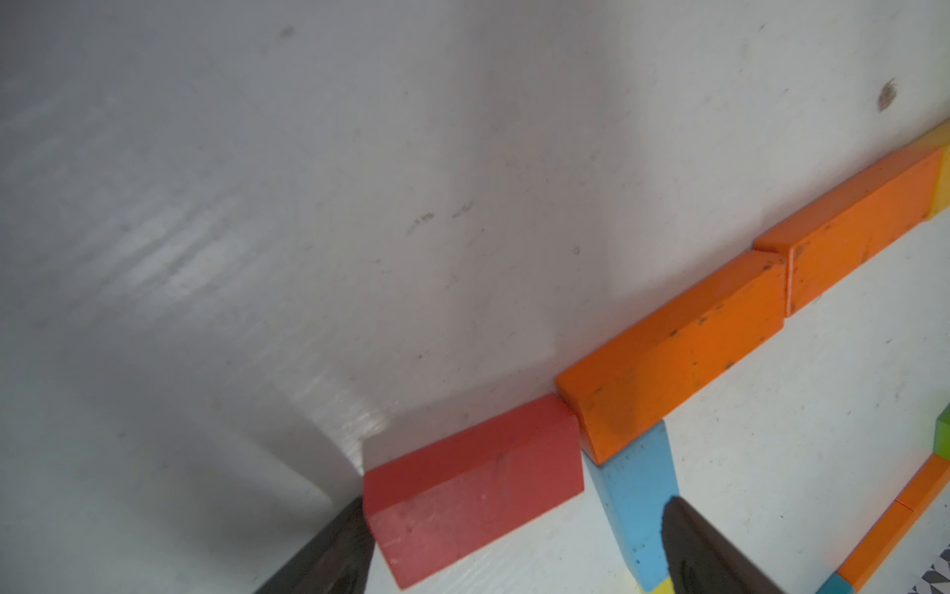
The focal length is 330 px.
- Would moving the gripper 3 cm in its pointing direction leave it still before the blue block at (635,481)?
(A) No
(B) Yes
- A
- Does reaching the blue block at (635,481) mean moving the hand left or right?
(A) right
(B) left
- A
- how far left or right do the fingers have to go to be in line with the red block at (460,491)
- left by 0.012 m
